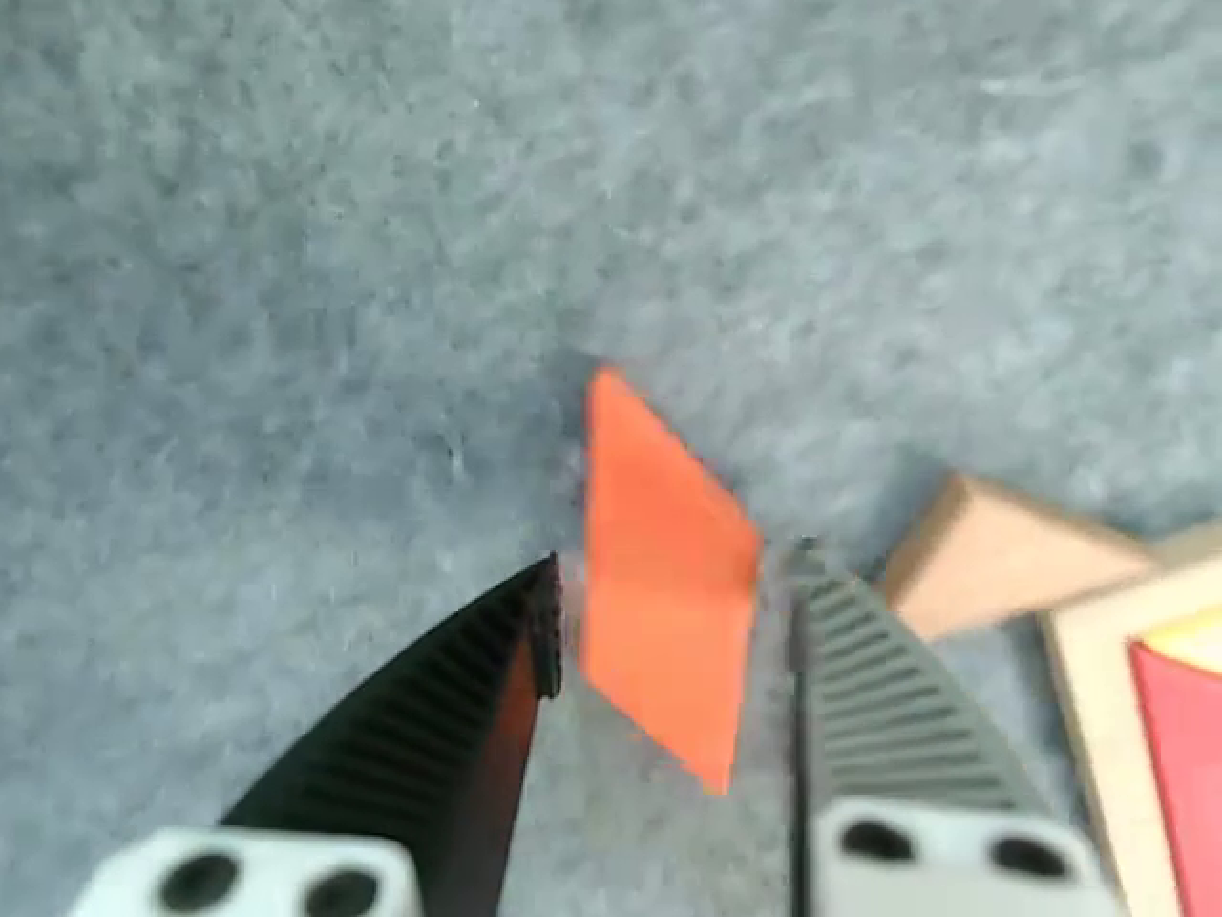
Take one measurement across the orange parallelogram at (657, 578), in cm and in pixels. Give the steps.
Physical size: about 2.6 cm
Edge pixels: (586, 579), (757, 577)
Size in pixels = sqrt((757 - 586)^2 + (579 - 577)^2) = 171 px
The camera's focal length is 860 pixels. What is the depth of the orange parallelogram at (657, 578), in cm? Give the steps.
Depth = focal length * physical size / size in pixels = 860 * 2.6 / 171 = 13.1 cm
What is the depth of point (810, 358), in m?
0.119
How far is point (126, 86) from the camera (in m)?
0.104
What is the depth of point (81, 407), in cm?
12.3
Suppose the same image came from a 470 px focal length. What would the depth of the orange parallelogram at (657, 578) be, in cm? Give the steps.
Depth = focal length * physical size / size in pixels = 470 * 2.6 / 171 = 7.1 cm
